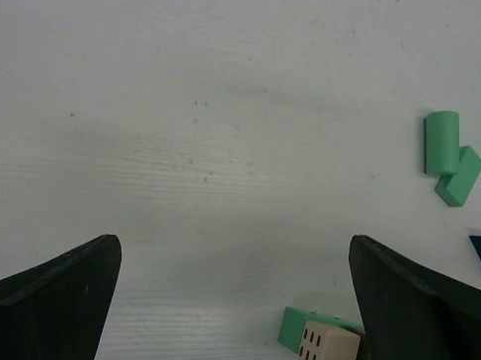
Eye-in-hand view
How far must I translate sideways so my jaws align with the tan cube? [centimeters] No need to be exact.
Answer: Probably 6 cm to the right.
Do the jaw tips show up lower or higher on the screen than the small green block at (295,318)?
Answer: The jaw tips are higher in the camera image.
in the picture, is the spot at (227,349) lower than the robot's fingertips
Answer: Yes.
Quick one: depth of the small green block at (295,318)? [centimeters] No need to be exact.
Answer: About 29 cm.
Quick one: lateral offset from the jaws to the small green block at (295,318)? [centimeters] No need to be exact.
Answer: 4 cm to the right, more or less.
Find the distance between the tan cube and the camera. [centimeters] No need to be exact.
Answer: The tan cube sits about 26 cm away.
